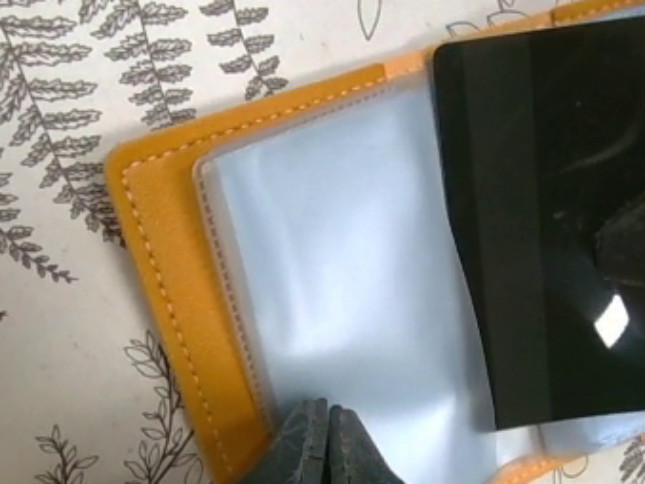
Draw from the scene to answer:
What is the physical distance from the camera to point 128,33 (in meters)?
0.134

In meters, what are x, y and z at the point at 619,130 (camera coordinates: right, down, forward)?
(0.060, -0.022, 0.152)

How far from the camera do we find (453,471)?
0.163 m

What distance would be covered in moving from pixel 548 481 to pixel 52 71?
146mm

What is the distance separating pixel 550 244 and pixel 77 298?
9.5 cm

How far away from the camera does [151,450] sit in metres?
0.138

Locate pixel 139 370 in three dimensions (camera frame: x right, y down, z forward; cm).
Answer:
(-3.4, 2.4, 13.7)

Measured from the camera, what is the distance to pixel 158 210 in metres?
0.133

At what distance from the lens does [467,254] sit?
15.8cm

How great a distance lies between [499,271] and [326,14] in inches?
2.46

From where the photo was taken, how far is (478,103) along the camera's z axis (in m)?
0.152

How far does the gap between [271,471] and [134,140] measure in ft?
0.212

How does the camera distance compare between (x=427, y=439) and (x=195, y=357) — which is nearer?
(x=195, y=357)

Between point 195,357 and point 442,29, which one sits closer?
point 195,357

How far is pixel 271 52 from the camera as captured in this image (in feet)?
0.478

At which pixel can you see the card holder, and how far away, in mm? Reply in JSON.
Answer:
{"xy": [149, 250], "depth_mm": 133}

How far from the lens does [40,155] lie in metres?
0.129
